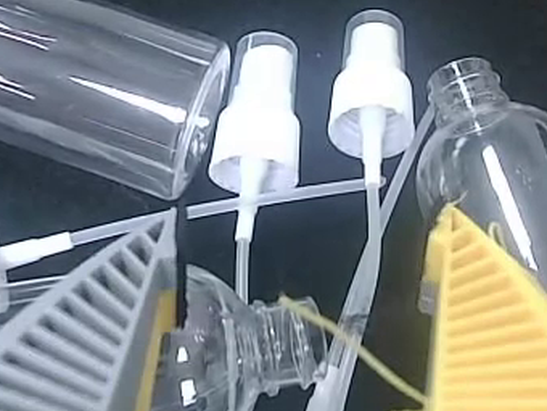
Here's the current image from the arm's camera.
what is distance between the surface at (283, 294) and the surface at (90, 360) 10.7 cm.
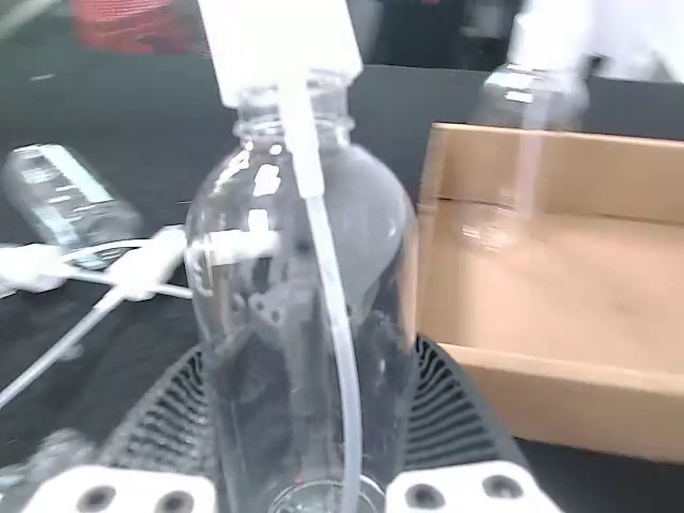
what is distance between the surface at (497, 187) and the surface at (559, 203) 5.0 cm.
